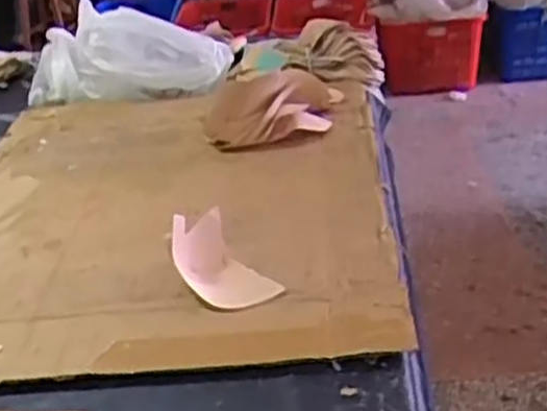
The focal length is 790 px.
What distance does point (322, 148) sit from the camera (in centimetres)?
117.9

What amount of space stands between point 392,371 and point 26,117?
93.1cm

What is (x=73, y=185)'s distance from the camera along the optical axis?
1.170 m

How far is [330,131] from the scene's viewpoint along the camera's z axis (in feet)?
4.072

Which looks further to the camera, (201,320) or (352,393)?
(201,320)

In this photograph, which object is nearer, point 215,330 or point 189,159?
point 215,330

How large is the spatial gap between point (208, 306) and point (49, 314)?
0.178m

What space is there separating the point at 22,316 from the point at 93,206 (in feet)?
0.767

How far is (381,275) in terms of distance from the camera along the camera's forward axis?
2.947ft

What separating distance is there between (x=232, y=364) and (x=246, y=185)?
327mm

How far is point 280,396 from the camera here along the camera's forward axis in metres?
0.756

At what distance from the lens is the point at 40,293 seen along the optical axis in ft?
3.003

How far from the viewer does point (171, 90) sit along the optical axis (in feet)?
4.938

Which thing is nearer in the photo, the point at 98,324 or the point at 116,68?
the point at 98,324

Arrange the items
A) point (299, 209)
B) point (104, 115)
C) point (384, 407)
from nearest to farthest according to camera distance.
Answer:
point (384, 407)
point (299, 209)
point (104, 115)

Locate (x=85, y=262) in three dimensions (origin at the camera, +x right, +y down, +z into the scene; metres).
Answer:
(-0.228, 0.069, 0.966)

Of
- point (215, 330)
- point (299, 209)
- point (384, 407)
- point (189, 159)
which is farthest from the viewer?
point (189, 159)

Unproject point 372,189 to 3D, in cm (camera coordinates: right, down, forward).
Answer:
(13.2, -2.1, 105.4)

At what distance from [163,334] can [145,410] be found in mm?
99

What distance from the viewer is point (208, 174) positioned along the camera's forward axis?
1125mm

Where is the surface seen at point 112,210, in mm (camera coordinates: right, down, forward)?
(-217, 6, 1070)

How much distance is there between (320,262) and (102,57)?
78.1 cm

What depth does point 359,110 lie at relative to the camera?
132.6 cm
